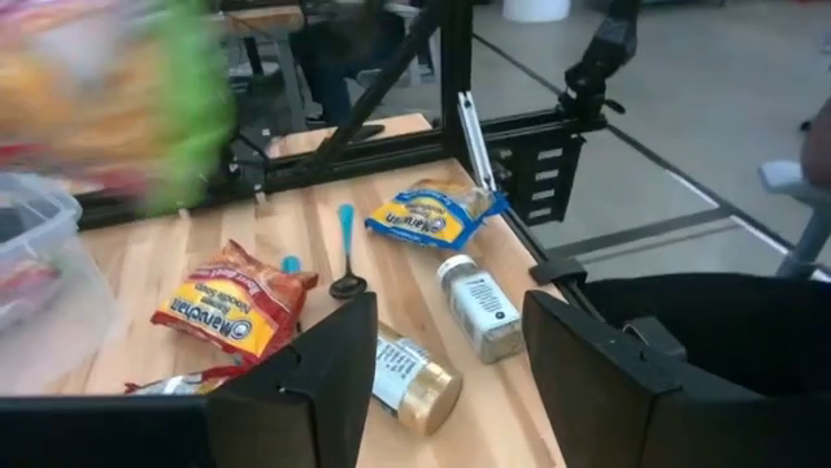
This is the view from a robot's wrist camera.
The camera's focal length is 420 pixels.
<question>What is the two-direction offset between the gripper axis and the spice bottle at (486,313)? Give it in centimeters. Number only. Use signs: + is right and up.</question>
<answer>(5.1, -14.2)</answer>
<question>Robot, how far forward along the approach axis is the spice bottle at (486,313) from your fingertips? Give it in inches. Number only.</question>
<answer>9.6</answer>
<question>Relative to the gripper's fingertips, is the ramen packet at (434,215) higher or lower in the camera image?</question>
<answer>higher</answer>
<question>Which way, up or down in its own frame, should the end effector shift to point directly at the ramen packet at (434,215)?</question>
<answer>down</answer>
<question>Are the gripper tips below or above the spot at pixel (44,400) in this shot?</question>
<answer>above</answer>
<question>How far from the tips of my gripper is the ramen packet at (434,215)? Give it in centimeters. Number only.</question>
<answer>39.5</answer>
